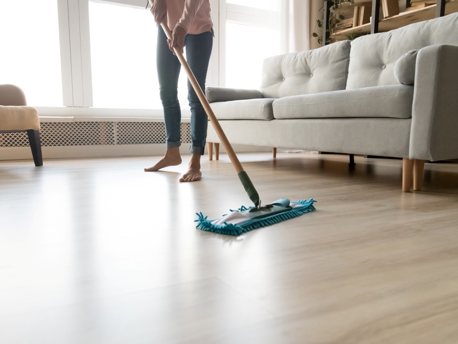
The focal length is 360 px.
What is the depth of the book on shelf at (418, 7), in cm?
313.5
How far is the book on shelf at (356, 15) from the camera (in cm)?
369.9
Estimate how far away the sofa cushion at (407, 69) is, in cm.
138.5
